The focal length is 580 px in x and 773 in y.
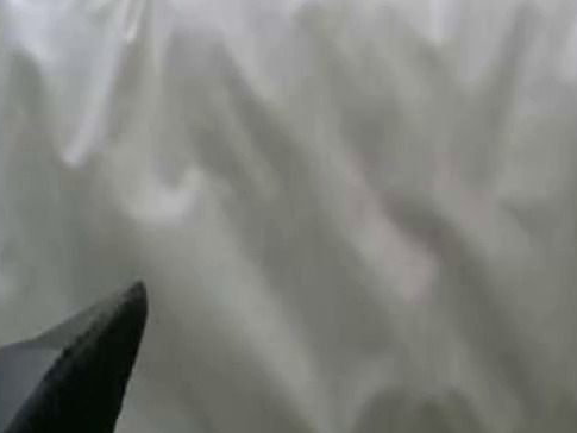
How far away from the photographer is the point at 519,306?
148 mm

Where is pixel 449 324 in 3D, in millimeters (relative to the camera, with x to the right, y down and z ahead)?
(45, 23, 159)

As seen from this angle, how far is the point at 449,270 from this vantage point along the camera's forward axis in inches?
6.13

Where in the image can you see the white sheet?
[370, 204]

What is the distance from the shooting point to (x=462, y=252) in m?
0.15

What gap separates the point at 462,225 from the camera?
15.4 cm

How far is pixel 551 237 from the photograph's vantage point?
0.15 m

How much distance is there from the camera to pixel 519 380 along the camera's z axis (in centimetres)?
15.2

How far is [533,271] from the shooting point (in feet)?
0.48

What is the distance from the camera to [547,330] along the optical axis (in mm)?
147
